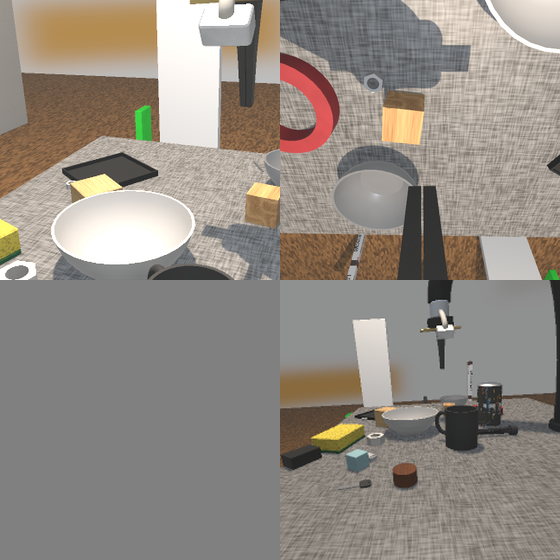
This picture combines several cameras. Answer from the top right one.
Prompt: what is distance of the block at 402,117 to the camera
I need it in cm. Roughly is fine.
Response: 24 centimeters.

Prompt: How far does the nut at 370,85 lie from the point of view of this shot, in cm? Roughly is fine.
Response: 26 centimeters.

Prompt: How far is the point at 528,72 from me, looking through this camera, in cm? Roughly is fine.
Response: 25 centimeters.

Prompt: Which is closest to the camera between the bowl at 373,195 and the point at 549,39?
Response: The point at 549,39.

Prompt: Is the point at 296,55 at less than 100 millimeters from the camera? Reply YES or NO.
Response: NO.

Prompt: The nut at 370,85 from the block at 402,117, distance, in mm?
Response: 55 millimeters.

